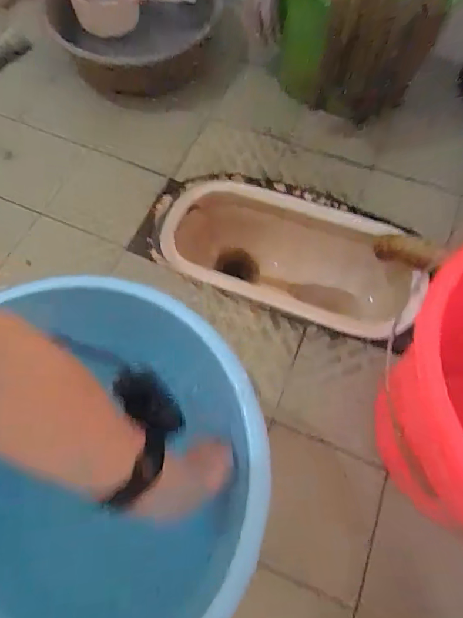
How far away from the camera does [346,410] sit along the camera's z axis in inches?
26.69

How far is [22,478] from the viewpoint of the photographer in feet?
1.198

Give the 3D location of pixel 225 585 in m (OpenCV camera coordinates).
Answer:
(-0.004, 0.209, 0.310)

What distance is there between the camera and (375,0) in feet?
2.512

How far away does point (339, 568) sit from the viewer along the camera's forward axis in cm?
56.8

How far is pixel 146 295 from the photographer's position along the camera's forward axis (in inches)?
16.50

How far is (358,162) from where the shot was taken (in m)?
0.948

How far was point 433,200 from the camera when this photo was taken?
0.933 m

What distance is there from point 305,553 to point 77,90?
1040mm

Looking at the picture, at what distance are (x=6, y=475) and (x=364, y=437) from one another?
50.8cm

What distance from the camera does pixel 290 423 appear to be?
0.682 m

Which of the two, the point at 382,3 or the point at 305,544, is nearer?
the point at 305,544

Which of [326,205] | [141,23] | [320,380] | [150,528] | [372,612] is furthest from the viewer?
[141,23]

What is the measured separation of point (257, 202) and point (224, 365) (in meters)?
0.597

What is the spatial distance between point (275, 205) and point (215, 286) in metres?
0.247

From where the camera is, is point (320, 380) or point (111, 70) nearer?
point (320, 380)

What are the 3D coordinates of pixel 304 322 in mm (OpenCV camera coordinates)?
(137, 25, 771)

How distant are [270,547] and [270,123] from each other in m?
0.874

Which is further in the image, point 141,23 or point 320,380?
point 141,23

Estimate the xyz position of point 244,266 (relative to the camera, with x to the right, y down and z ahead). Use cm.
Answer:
(3.0, -10.0, 95.9)

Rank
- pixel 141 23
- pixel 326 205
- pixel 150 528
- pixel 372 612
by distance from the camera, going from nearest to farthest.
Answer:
pixel 150 528 → pixel 372 612 → pixel 326 205 → pixel 141 23

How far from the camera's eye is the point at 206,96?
0.966 m

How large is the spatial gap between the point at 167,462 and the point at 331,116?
84.8cm
